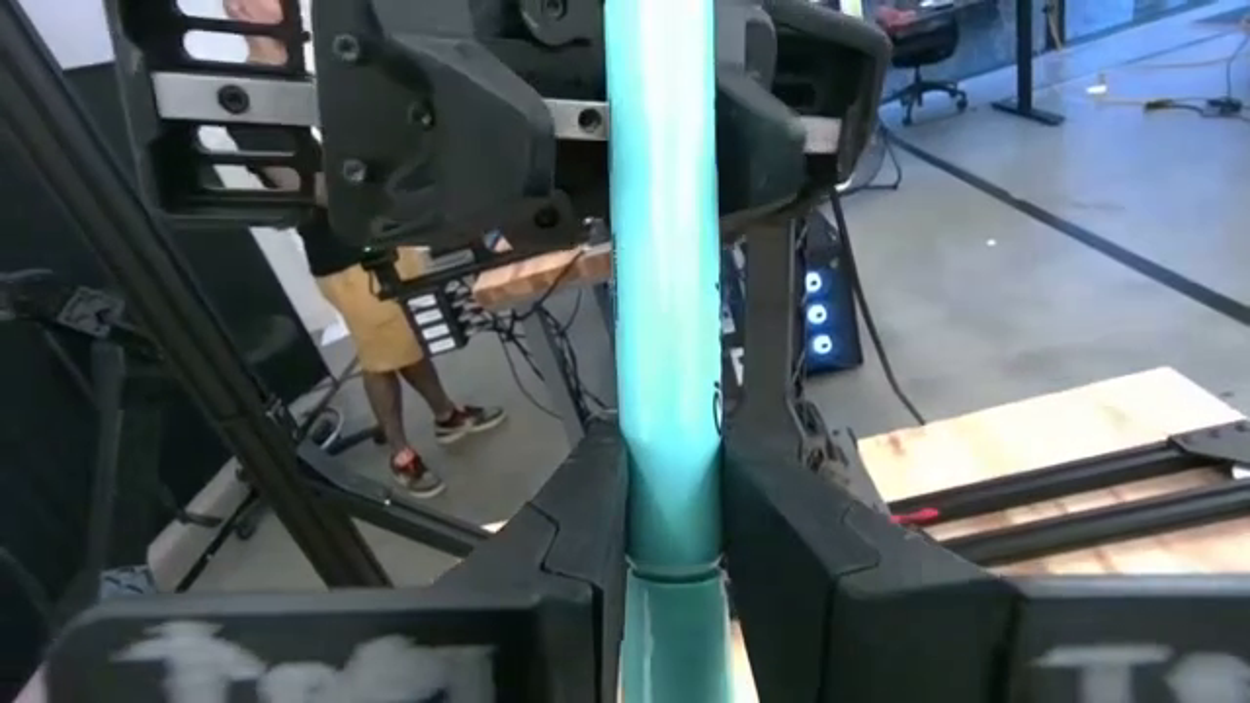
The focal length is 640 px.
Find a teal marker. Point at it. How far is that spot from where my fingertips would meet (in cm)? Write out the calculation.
Where the fingertips would meet: at (681, 455), depth ≈ 10.9 cm
Teal marker: at (661, 36), depth ≈ 9.2 cm
Ahead = object depth − fingertip depth = 9.2 − 10.9 = -1.7 cm
Right of the fingertips ≈ -0.5 cm
Down from the fingertips ≈ -6.3 cm
Total distance = √(ahead² + right² + down²) = √((-1.7)² + (-0.5)² + (-6.3)²) = 6.5 cm
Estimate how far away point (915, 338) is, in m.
2.280
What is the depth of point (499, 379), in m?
2.912
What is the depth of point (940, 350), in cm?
217.9
